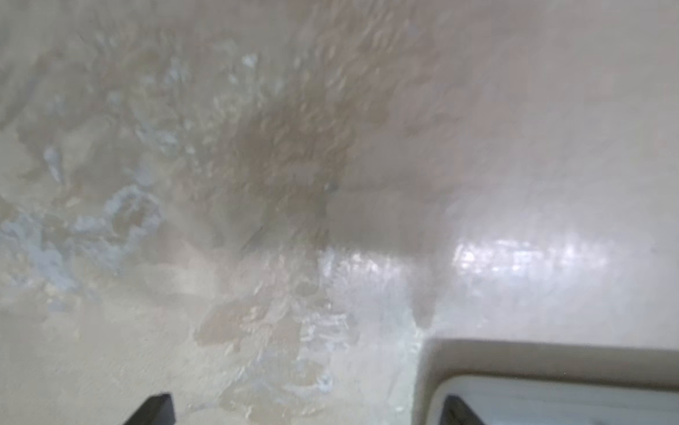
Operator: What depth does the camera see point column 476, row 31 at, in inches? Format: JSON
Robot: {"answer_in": 3.0}
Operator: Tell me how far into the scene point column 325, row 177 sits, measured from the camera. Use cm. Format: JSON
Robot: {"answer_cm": 9.1}
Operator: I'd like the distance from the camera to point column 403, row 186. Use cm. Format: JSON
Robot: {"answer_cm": 9.1}
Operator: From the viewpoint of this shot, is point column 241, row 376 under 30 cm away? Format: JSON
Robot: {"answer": true}
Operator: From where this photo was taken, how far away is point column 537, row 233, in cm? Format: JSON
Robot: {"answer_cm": 9.5}
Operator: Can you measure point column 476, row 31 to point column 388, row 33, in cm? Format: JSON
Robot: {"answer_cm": 1.7}
